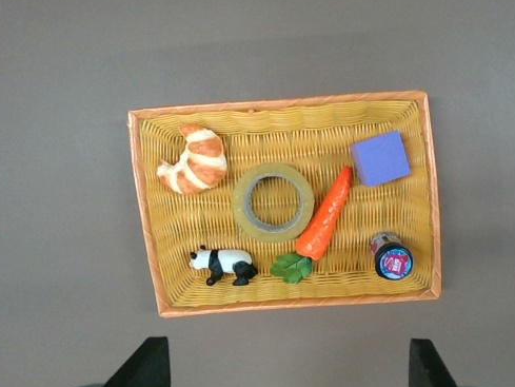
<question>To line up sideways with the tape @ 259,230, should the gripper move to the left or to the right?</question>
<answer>Left</answer>
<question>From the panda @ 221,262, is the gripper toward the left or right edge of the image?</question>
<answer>Right</answer>
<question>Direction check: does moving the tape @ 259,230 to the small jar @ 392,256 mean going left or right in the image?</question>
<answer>Right</answer>
